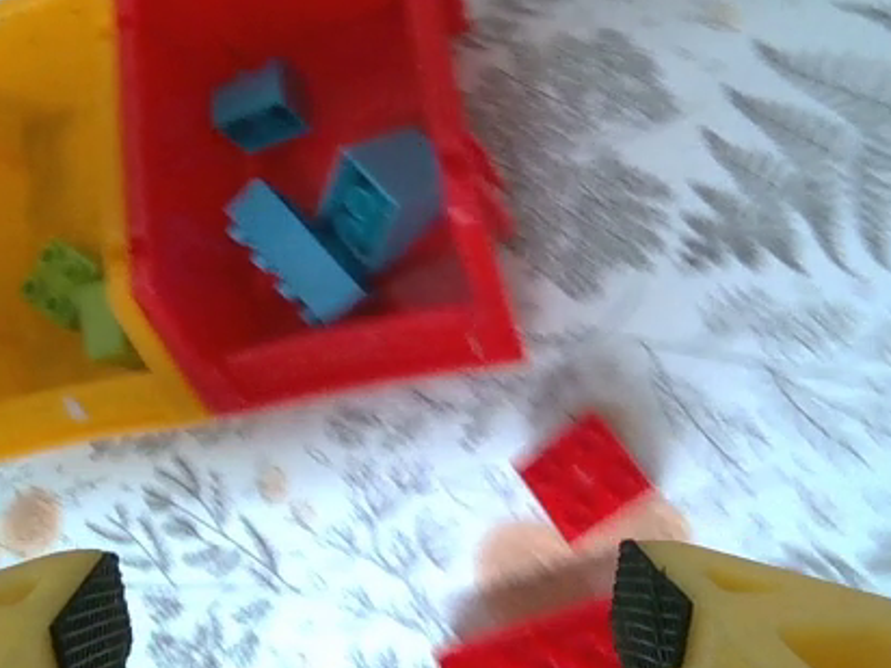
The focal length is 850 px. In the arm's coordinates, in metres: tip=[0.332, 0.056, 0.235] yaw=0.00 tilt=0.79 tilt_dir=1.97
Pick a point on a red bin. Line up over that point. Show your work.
Red bin: pixel (331, 357)
Going straight down, the gripper lands at: (581, 528)
Error right in the picture ≈ -0.080 m
Error up in the picture ≈ 0.058 m
Picture right, in the arm's axes = (cos(yaw), sin(yaw)) = (cos(0.00), sin(0.00)) = (1.000, 0.000)
Picture up, in the arm's axes = (-sin(yaw), cos(yaw)) = (0.000, 1.000)
Move = error right · picture right + error up · picture up = -0.080 · (1.000, 0.000) + 0.058 · (0.000, 1.000) = (-0.080, 0.058) m
New position = tip + move = (0.332, 0.056) + (-0.080, 0.058) = (0.252, 0.114) m
Distance to move = √((-0.080)² + 0.058²) = 0.099 m
Lined up already (within 0.02 m)? 0.099 ≥ 0.02, so no
